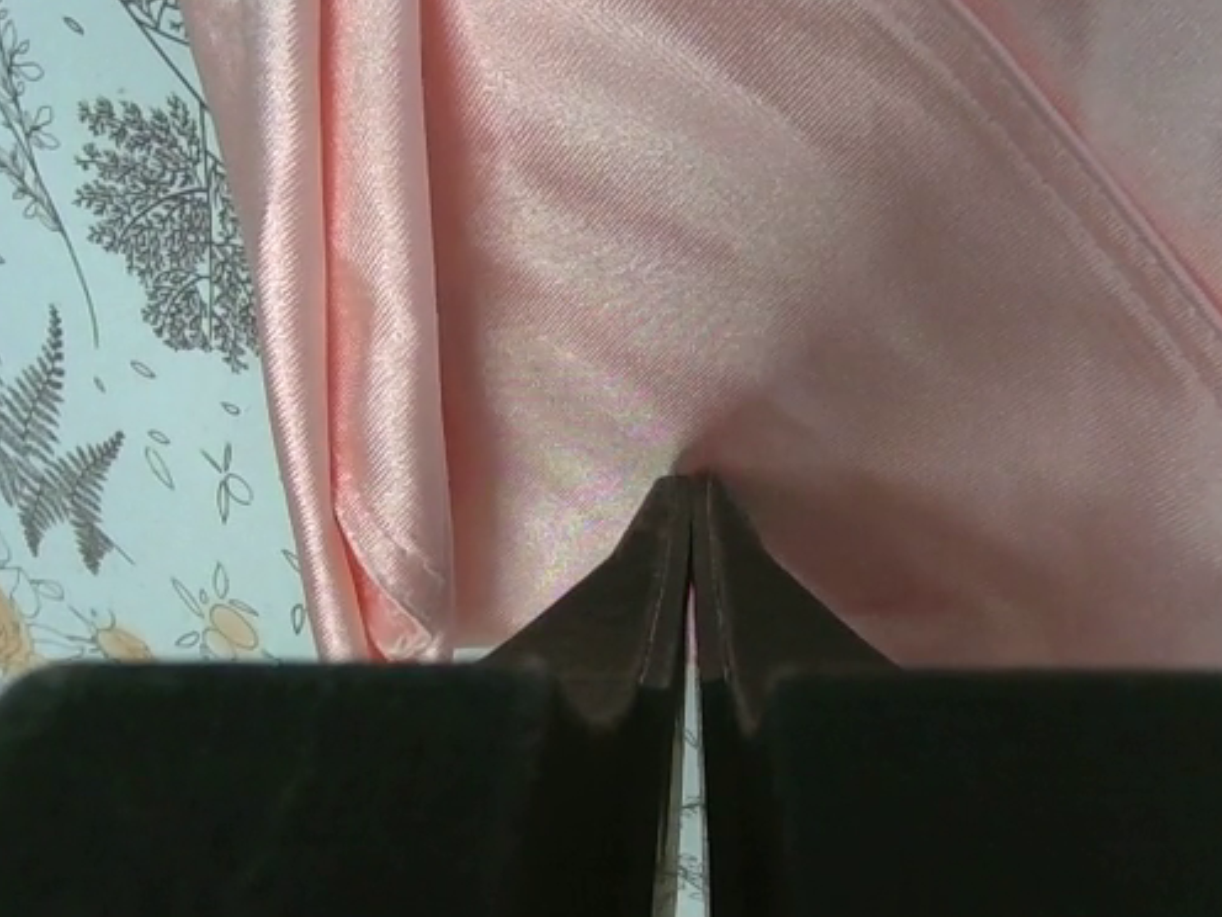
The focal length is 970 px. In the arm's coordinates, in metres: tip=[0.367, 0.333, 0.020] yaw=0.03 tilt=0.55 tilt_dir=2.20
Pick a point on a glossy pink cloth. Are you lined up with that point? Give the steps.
Glossy pink cloth: pixel (967, 163)
Going straight down, the gripper lands at: (694, 497)
Gap right in the picture ≈ 0.036 m
Gap up in the picture ≈ 0.054 m
Picture right, in the arm's axes = (cos(yaw), sin(yaw)) = (cos(0.03), sin(0.03)) = (1.000, 0.030)
Picture up, in the arm's axes = (-sin(yaw), cos(yaw)) = (-0.030, 1.000)
Move = gap right * picture right + gap up * picture up = 0.036 * (1.000, 0.030) + 0.054 * (-0.030, 1.000) = (0.034, 0.055) m
Goal = tip + move = (0.367, 0.333) + (0.034, 0.055) = (0.401, 0.388) m
Distance to move = sqrt(0.034^2 + 0.055^2) = 0.065 m
Lined up (within 0.02 m)? 0.065 >= 0.02, so no
